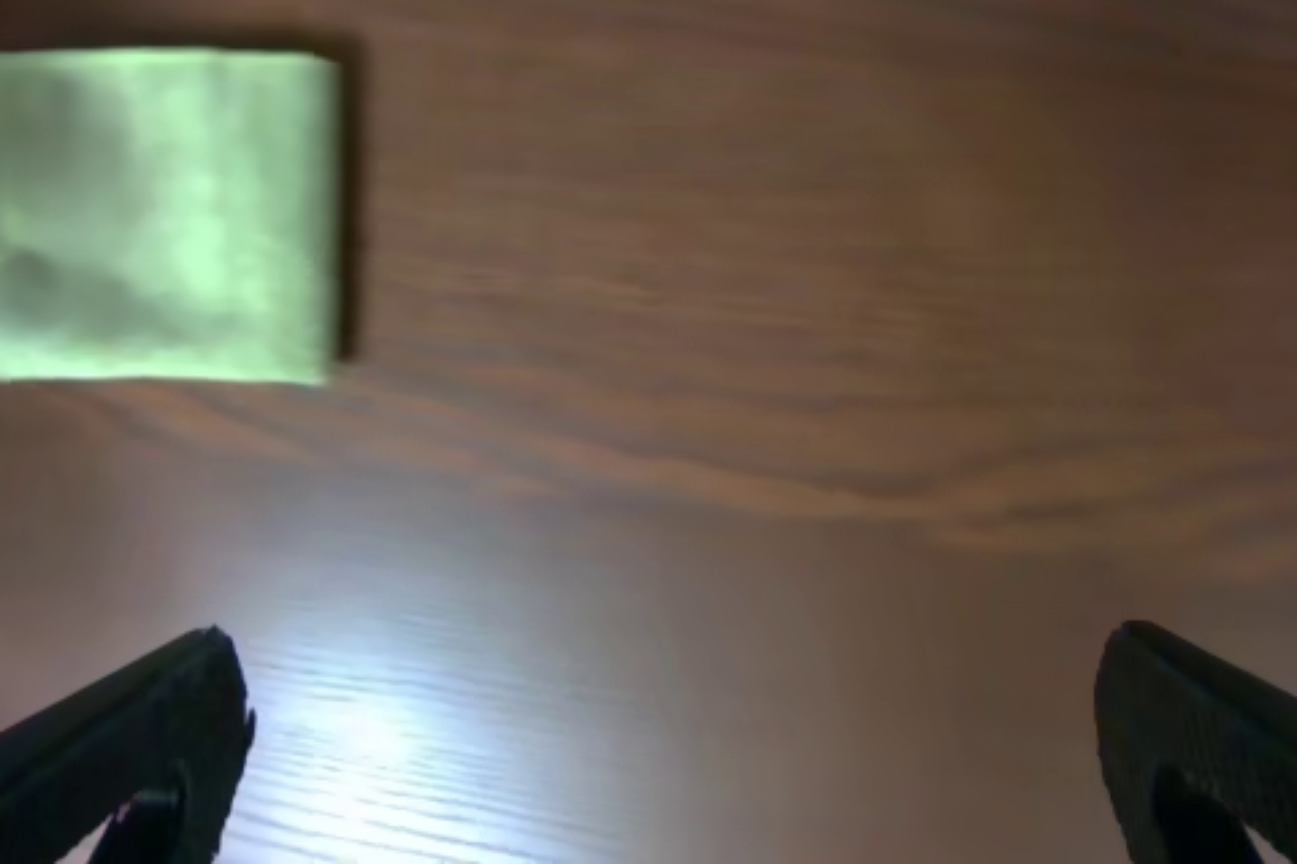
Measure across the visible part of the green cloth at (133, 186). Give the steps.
Actual span ≈ 13.5 cm
Endpoints: (130, 375), (136, 50)
Span in the image = √((136 - 130)² + (375 - 50)²) = 325 px
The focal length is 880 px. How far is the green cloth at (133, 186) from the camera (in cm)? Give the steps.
Distance = focal length × actual span / span in the image = 880 × 13.5 / 325 = 36.6 cm
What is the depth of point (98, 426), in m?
0.372
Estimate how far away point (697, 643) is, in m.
0.359
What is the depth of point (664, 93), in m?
0.361
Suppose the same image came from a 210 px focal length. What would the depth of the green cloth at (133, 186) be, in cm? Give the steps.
Distance = focal length × actual span / span in the image = 210 × 13.5 / 325 = 8.7 cm
